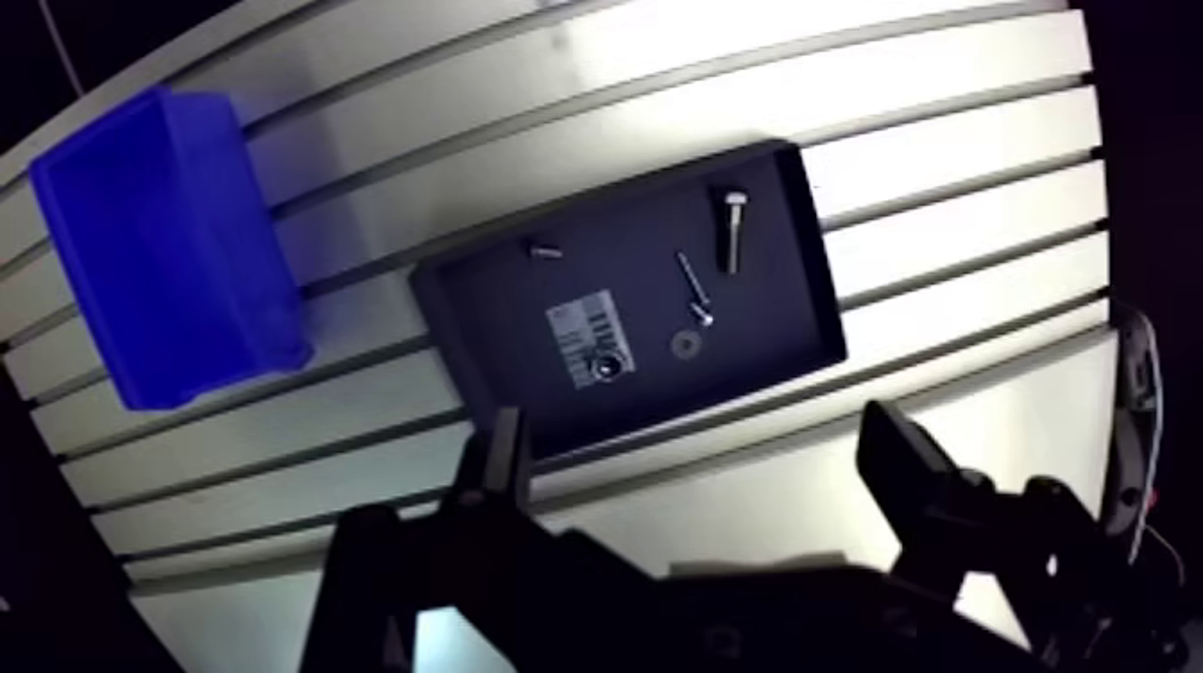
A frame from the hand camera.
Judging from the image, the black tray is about 210mm long.
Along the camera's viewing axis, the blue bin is 347mm out.
